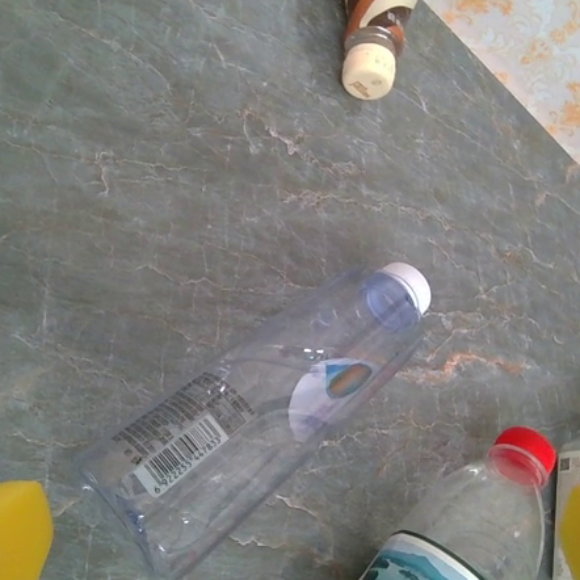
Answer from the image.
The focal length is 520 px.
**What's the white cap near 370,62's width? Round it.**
Approximately 0.03 m.

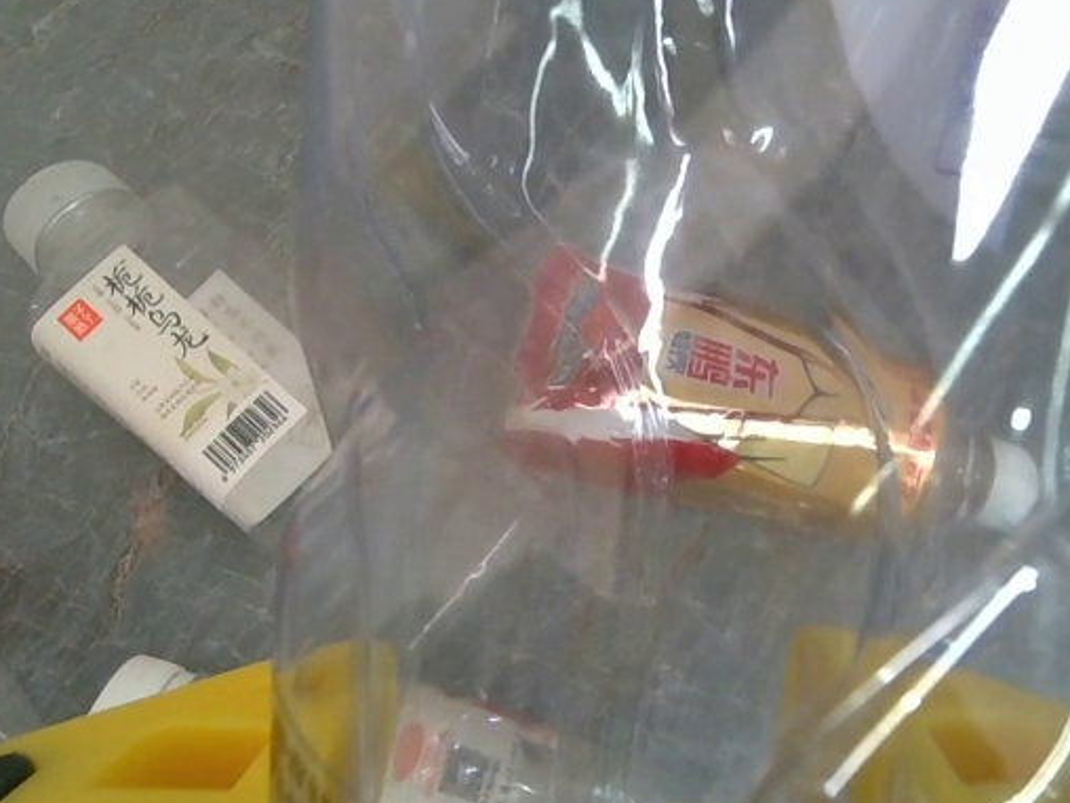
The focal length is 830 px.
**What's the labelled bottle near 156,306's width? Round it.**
Approximately 0.13 m.

